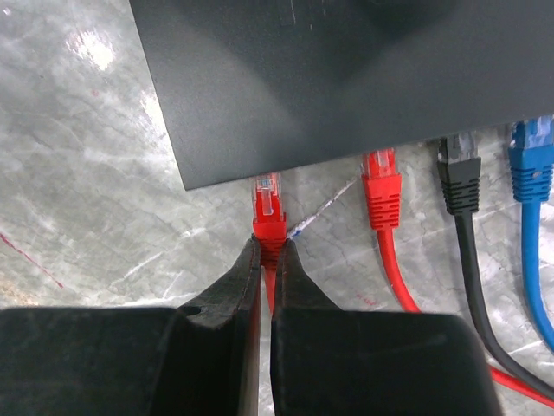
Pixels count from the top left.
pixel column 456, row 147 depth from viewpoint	0.126 metres
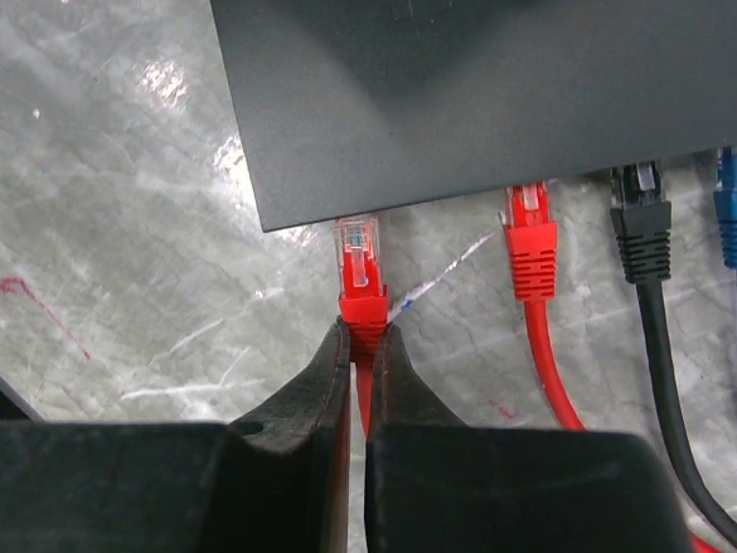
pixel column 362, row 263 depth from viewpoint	0.135 metres
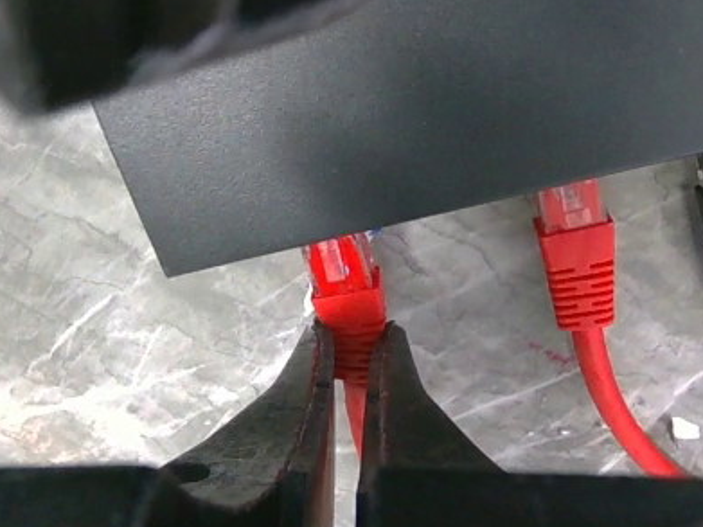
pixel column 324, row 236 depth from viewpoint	0.119 metres
